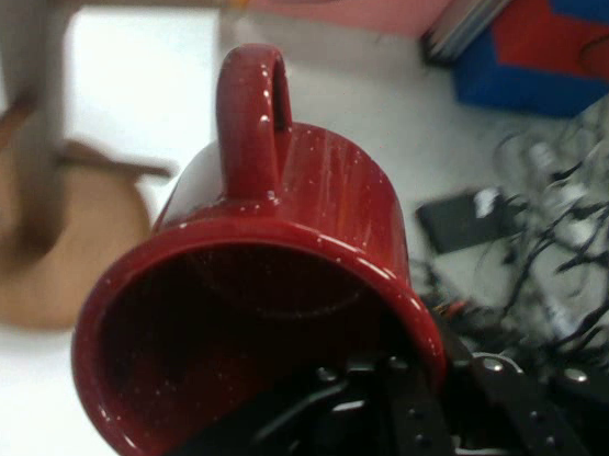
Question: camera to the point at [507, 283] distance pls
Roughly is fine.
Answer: 130 centimeters from the camera.

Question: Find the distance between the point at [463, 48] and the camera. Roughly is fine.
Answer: It's roughly 139 centimeters from the lens.

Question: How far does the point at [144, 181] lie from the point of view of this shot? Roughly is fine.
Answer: It's about 50 centimeters away.

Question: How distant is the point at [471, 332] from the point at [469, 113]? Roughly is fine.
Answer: roughly 77 centimeters

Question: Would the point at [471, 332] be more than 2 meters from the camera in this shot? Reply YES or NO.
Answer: NO.

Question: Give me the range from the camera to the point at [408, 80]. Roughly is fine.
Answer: 140 centimeters, roughly.

